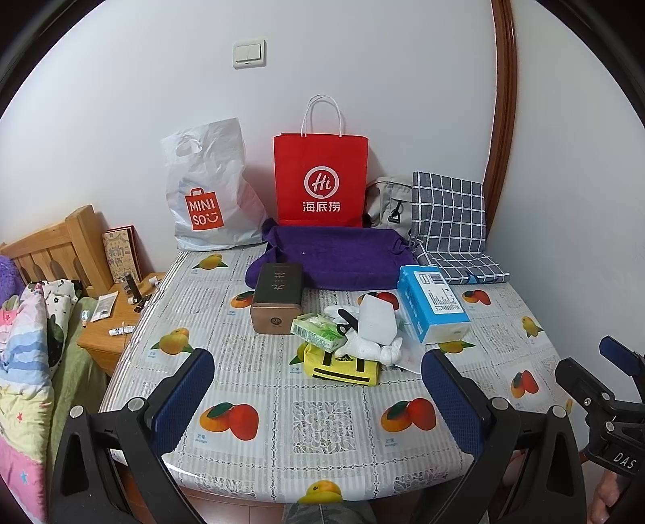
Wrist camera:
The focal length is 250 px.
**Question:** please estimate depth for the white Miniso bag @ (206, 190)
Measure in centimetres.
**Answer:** Estimated at 47.8 cm.

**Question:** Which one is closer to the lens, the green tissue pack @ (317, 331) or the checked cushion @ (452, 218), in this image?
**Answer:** The green tissue pack, by the look of it.

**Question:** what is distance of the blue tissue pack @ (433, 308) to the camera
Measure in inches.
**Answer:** It's roughly 15.1 in from the lens.

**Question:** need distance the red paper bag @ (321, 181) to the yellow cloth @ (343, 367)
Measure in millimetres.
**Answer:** Around 441 mm.

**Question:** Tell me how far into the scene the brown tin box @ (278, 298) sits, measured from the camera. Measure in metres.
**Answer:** The camera is 0.385 m from the brown tin box @ (278, 298).

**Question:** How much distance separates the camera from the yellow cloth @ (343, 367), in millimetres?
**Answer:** 328 mm from the camera.

